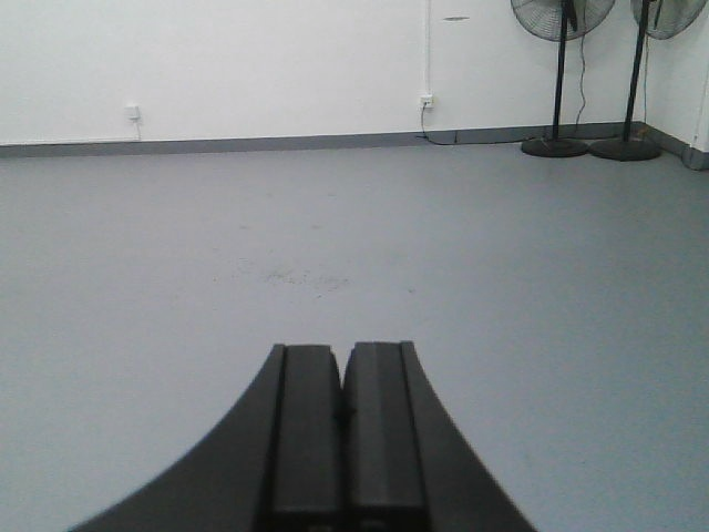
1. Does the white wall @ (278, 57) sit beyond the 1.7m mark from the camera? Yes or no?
Yes.
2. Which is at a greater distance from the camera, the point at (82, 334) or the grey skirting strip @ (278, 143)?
The grey skirting strip @ (278, 143) is deeper.
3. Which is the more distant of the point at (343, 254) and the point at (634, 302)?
The point at (343, 254) sits farther back.
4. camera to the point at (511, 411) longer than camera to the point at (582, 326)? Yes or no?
No.
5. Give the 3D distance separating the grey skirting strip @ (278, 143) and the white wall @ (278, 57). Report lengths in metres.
Approximately 0.58m.
